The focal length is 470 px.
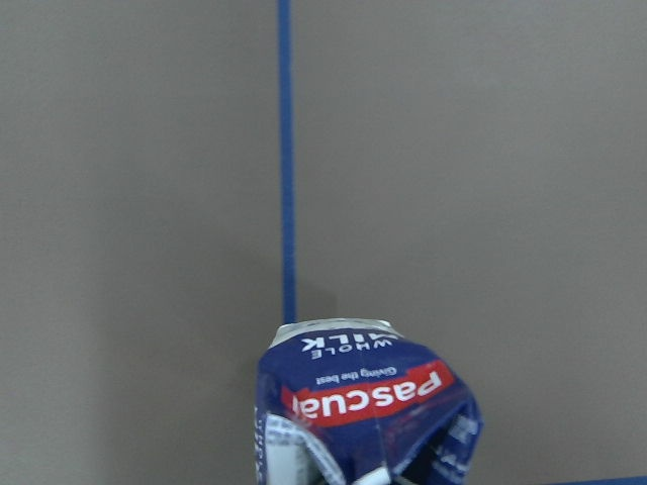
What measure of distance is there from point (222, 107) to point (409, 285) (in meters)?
0.197

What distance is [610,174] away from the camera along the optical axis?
373mm

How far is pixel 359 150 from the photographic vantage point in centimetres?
36.2

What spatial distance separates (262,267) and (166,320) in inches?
3.20

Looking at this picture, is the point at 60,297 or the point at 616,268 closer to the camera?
the point at 60,297

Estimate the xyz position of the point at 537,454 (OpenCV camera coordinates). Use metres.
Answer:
(0.165, 0.162, 0.363)

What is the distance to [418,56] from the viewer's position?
1.203ft

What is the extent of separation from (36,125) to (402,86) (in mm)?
277

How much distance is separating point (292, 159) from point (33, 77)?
202mm

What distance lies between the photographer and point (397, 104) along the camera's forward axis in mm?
365

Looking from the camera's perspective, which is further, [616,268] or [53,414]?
[616,268]

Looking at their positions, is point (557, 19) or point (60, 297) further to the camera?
point (557, 19)

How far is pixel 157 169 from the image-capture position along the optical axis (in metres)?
0.352

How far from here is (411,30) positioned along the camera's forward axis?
14.45 inches

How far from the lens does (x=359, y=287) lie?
1.176 ft

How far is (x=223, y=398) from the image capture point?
0.350 metres

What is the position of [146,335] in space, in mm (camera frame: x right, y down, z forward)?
(-132, 67, 349)

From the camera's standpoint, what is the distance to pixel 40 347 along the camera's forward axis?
0.345 metres

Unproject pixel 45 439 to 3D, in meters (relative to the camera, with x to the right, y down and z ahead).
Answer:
(-0.204, 0.142, 0.343)

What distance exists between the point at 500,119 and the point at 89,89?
0.315 meters

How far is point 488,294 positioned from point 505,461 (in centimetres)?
12.9
